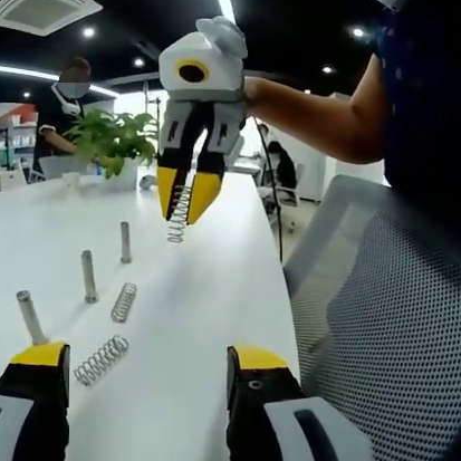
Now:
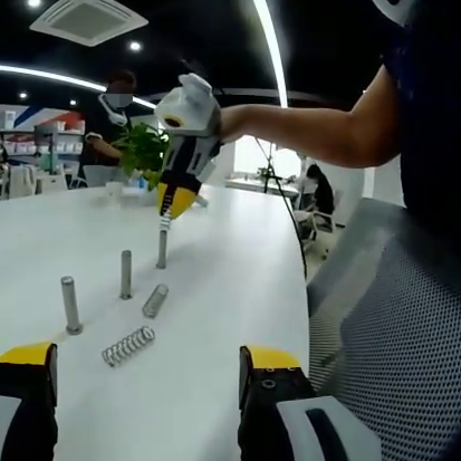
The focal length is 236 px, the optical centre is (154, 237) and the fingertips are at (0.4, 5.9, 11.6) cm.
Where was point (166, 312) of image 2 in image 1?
[137, 314]
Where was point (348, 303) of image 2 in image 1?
[330, 285]
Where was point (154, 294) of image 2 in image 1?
[122, 294]
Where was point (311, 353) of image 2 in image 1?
[297, 343]
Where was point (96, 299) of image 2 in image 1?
[61, 306]
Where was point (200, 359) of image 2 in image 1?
[180, 365]
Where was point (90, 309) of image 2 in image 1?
[56, 319]
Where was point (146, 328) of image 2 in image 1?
[118, 338]
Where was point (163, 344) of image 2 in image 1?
[138, 352]
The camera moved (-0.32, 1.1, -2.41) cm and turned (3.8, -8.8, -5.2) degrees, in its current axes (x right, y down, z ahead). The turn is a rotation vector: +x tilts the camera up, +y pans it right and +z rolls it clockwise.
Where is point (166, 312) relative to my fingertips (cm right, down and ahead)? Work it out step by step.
In image 1: (137, 314)
Lens distortion: small
Corrected for the turn = (137, 314) rotated by (-3.8, 8.8, 5.2) degrees = (166, 331)
Shift in y = 331 - 312 = 19 px
Pixels from centre = 331 - 237 = 94 px
Depth = (focal length × move down - pixels from centre × move ahead) / shift = (236 × 1.1 - 94 × (-2.41)) / 19 = (259.6 - (-226.54)) / 19 = 486.14 / 19 = 25.6 cm
Right of the camera ≈ 1.3 cm
Down from the camera ≈ 8.4 cm
Offset = (right, down, depth) - fingertips = (1.3, 8.4, 25.6) - (0.4, 5.9, 11.6) = (0.9, 2.5, 14.0) cm
Between the fingers? no
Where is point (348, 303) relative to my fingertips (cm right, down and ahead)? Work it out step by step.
In image 1: (330, 285)
Lens distortion: too large to triangulate
Depth ≈ 20.5 cm
Right of the camera ≈ 23.5 cm
Down from the camera ≈ 7.9 cm
Offset = (right, down, depth) - fingertips = (23.5, 7.9, 20.5) - (0.4, 5.9, 11.6) = (23.1, 2.0, 8.9) cm
Between the fingers? no
